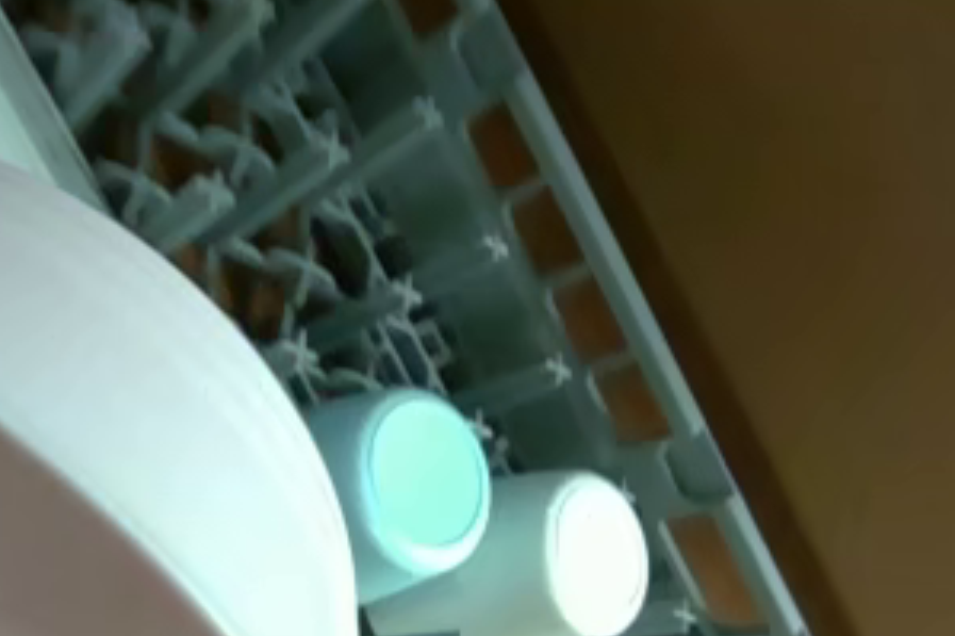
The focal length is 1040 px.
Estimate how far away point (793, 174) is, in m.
0.539
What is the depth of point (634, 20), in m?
0.564
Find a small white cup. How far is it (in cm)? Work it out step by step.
Position in the image: (407, 465)
Endpoints: (382, 393), (435, 574)
Size in the image = √((435 − 382)² + (574 − 393)²) = 189 px
Real size ≈ 5.5 cm
Depth = focal length × real size / size in the image = 1040 × 5.5 / 189 = 30.3 cm
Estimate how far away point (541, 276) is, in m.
0.441
